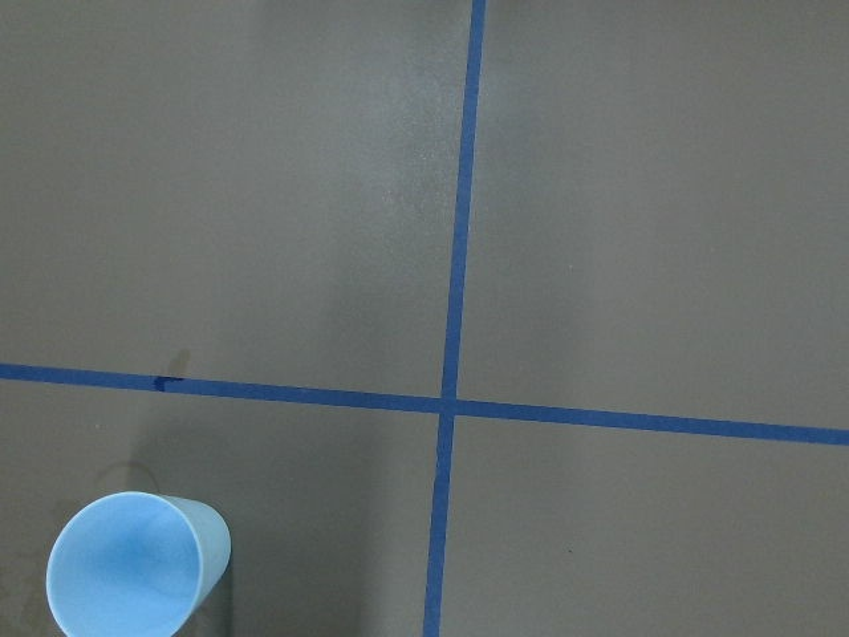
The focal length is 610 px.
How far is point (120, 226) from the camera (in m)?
0.423
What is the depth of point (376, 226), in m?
0.426
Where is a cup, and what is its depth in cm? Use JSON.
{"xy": [137, 560], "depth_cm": 37.3}
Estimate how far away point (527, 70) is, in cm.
45.4
